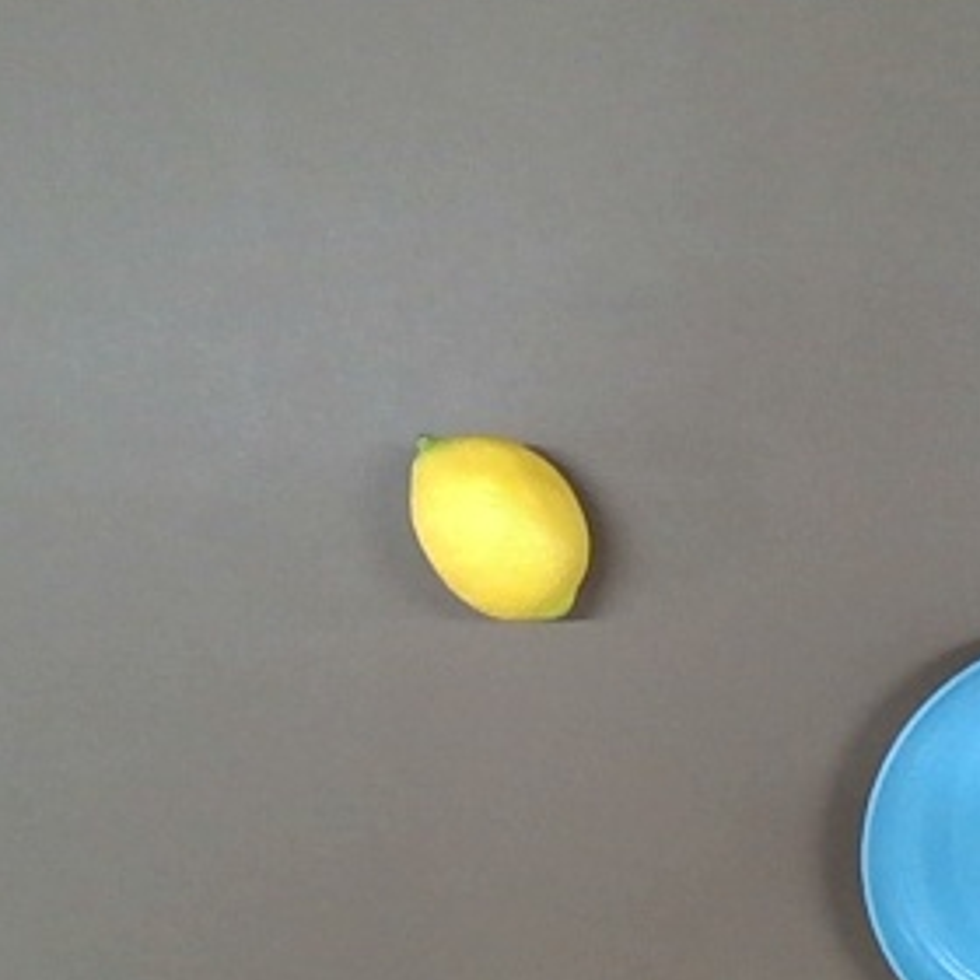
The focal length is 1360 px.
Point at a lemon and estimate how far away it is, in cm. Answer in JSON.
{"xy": [498, 516], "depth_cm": 51.6}
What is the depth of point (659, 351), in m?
0.590
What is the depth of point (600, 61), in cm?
57.5
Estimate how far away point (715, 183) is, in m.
0.580
